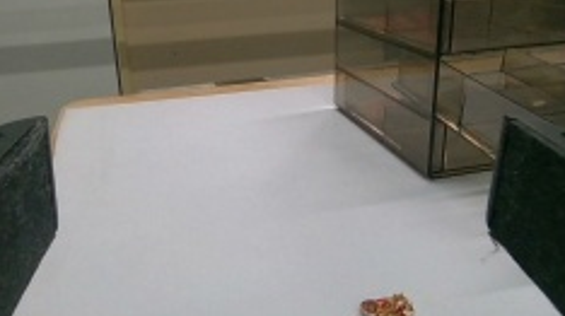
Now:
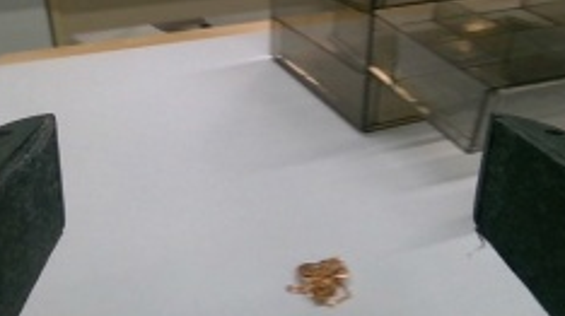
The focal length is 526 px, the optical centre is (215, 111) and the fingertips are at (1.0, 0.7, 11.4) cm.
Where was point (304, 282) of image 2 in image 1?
out of view
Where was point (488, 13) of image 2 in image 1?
[563, 64]
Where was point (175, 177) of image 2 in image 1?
[237, 214]
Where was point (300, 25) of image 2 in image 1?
[364, 74]
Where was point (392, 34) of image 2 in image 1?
[459, 81]
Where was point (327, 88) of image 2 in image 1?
[392, 137]
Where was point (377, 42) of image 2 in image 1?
[443, 87]
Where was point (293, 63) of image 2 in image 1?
[358, 114]
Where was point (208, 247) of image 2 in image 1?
[270, 280]
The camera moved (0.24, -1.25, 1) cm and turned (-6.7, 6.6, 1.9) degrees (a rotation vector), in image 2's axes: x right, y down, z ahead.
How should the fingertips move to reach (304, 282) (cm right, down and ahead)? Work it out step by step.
In image 1: out of view, so can't triangulate
Depth ≈ 19.6 cm
Right of the camera = (x - centre x) × depth / focal length = (304 - 215) × 19.6 / 526 = 3.3 cm
Down from the camera = (y - centre y) × depth / focal length = (282 - 111) × 19.6 / 526 = 6.4 cm
Offset = (right, down, depth) - fingertips = (3.3, 6.4, 19.6) - (1.0, 0.7, 11.4) = (2.3, 5.7, 8.2) cm
Between the fingers? no
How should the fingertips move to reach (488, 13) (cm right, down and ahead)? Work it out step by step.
In image 1: (563, 64)
Lens distortion: small
Without the rotation = (563, 64) rotated by (6.7, -6.6, -1.9) degrees = (484, -4)
Parallax in y = -4 - 13 = -17 px
Pixels from centre = -4 - 111 = -115 px
Depth = (focal length × move down - pixels from centre × move ahead) / parallax = (526 × (-1.25) - (-115) × 1) / (-17) = (-657.5 - (-115)) / (-17) = -542.5 / (-17) = 31.9 cm
Right of the camera ≈ 16.7 cm
Down from the camera ≈ -6.0 cm
Offset = (right, down, depth) - fingertips = (16.7, -6.0, 31.9) - (1.0, 0.7, 11.4) = (15.7, -6.7, 20.5) cm
Between the fingers? no
